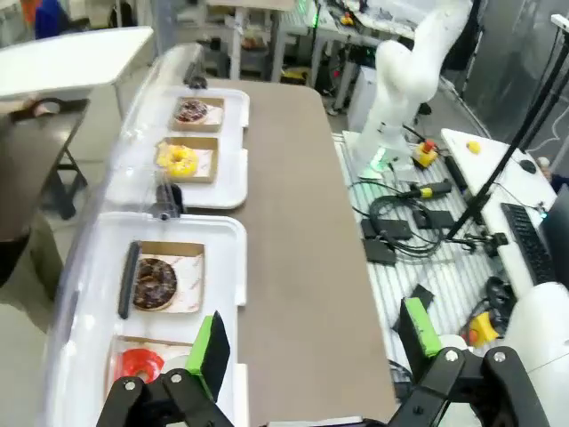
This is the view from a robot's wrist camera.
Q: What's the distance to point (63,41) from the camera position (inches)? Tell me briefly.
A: The depth of point (63,41) is 43.2 in.
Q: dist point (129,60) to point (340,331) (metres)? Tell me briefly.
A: Going straight from point (129,60) to point (340,331) covers 1.146 m.
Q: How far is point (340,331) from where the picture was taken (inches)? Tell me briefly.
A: Point (340,331) has a depth from the camera of 21.5 in.
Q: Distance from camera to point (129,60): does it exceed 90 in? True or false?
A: false
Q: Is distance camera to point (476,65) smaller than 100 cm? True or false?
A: false
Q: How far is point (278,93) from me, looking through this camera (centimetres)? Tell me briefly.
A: Point (278,93) lies at roughly 102.3 cm from the camera.
